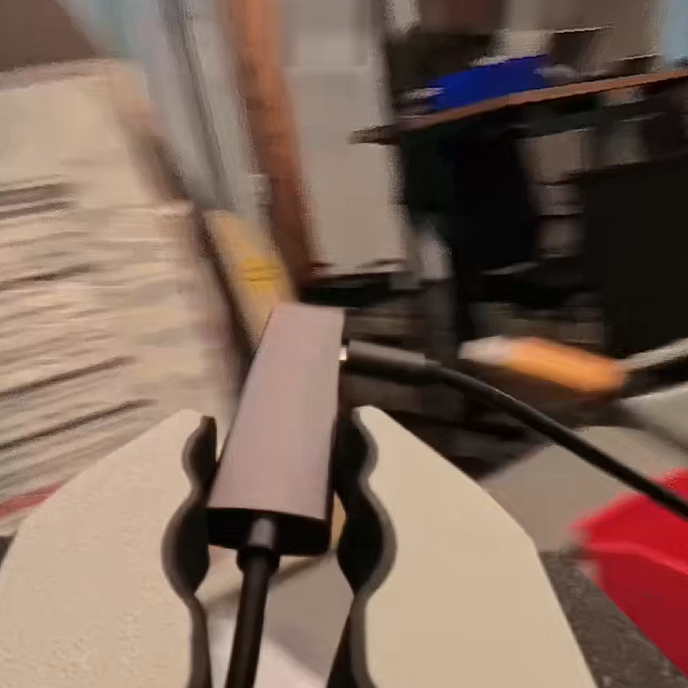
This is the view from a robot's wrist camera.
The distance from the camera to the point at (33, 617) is 7.3 centimetres.
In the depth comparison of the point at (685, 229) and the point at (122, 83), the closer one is the point at (122, 83).
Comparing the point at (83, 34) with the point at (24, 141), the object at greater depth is the point at (83, 34).
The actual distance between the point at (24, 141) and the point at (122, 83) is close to 7.4 centimetres.
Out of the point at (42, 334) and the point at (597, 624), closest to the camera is the point at (597, 624).
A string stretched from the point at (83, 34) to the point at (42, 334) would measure 25.0 centimetres.
